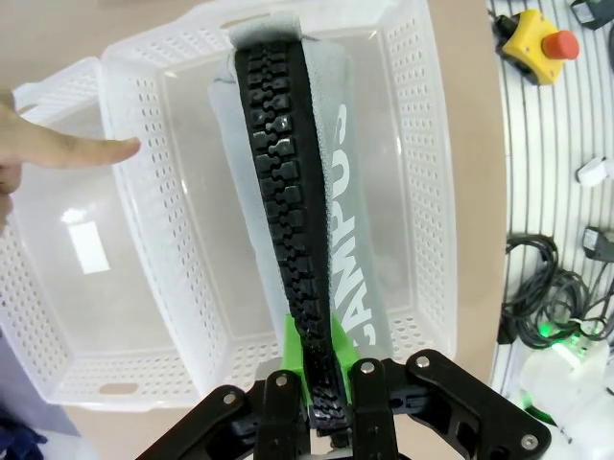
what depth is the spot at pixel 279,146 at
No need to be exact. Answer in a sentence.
From the viewpoint of this photo, the spot at pixel 279,146 is 11cm away.
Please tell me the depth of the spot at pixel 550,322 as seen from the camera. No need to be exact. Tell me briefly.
The depth of the spot at pixel 550,322 is 47cm.
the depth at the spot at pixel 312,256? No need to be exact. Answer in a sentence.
The photo places the spot at pixel 312,256 at a depth of 12cm.
